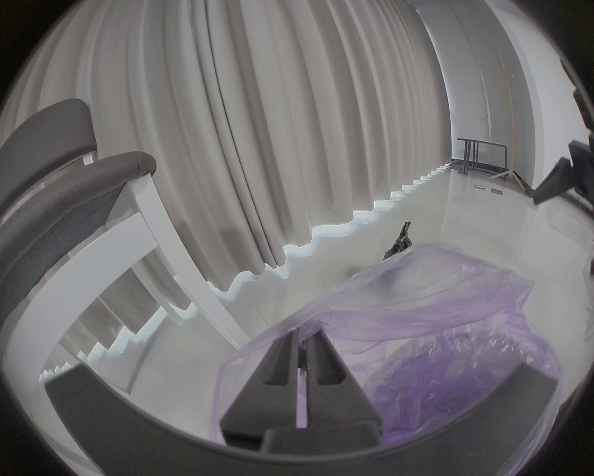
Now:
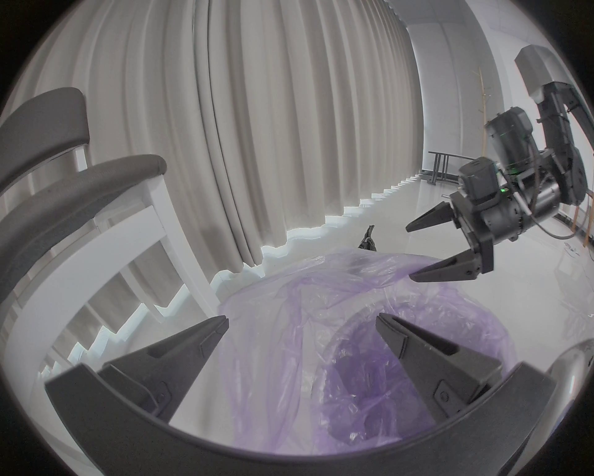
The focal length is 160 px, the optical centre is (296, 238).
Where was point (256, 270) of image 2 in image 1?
[279, 271]
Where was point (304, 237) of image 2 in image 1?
[330, 235]
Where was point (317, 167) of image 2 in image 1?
[342, 159]
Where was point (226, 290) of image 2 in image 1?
[247, 293]
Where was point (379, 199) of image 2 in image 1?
[409, 191]
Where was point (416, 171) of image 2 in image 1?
[445, 160]
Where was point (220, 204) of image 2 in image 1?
[238, 204]
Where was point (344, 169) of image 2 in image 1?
[371, 159]
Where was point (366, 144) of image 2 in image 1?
[392, 132]
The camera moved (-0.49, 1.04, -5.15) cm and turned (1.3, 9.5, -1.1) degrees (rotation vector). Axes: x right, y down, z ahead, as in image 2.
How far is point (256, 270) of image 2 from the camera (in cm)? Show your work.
Same point in image 1: (279, 271)
Lens distortion: small
Without the rotation = (279, 271) rotated by (-1.3, -9.5, 1.1) degrees = (251, 275)
Parallax in x = 251 - 256 = -5 px, too small to triangulate
Estimated depth ≈ 64.8 cm
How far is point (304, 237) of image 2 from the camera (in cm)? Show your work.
Same point in image 1: (330, 235)
Lens distortion: small
Without the rotation = (330, 235) rotated by (-1.3, -9.5, 1.1) degrees = (303, 239)
Parallax in y = 239 - 237 = 2 px, too small to triangulate
Estimated depth ≈ 84.1 cm
